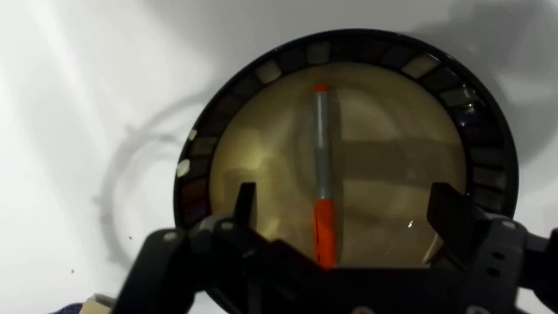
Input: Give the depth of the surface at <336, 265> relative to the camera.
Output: 249 mm.
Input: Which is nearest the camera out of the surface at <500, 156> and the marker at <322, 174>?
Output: The surface at <500, 156>.
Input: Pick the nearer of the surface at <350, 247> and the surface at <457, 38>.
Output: The surface at <457, 38>.
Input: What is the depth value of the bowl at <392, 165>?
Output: 230 mm.
